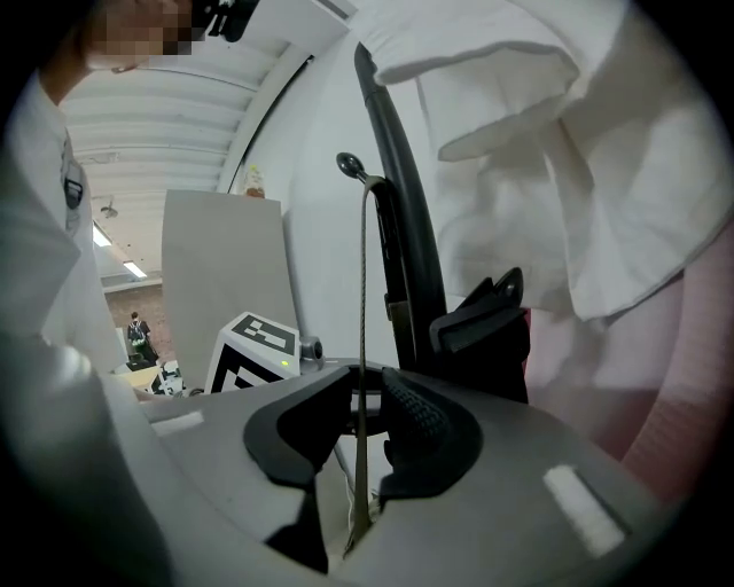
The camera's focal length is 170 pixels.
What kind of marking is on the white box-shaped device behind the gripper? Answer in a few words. Blocky black-and-white square pattern
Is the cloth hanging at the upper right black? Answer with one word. No
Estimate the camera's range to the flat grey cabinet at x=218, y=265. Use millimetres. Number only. 410
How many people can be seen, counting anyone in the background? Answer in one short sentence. There are two people in view.
